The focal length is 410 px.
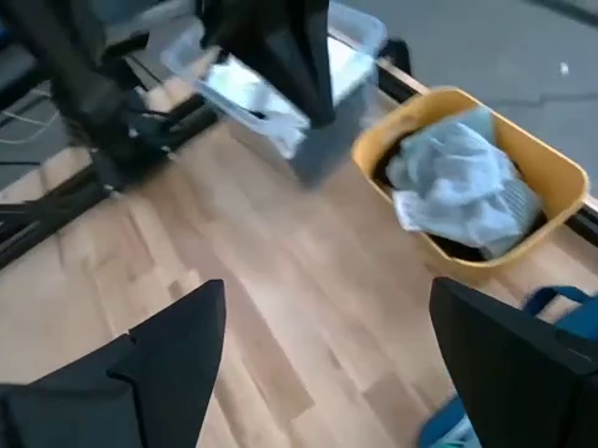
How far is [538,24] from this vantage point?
5.555 feet

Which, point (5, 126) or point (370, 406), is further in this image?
point (5, 126)

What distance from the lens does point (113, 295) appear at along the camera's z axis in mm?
544

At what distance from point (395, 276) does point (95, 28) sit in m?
0.370

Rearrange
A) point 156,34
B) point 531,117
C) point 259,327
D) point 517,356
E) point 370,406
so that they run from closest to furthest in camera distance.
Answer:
point 517,356, point 156,34, point 370,406, point 259,327, point 531,117

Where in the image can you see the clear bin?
[354,30]

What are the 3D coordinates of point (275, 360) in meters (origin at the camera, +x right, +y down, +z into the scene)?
(-0.025, 0.148, 0.437)

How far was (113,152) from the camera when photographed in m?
0.611

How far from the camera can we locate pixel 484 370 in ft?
0.268

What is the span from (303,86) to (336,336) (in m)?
0.293

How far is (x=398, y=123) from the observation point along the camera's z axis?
1.537ft

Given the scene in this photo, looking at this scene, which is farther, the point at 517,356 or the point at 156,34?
the point at 156,34

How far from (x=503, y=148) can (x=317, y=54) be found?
30.2cm

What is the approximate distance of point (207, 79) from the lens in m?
0.498

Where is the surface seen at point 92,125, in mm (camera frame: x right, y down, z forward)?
(-284, -136, 550)

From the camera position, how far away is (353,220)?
1.637 ft

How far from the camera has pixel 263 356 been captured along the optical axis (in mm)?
443

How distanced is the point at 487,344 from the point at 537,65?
1.872 m
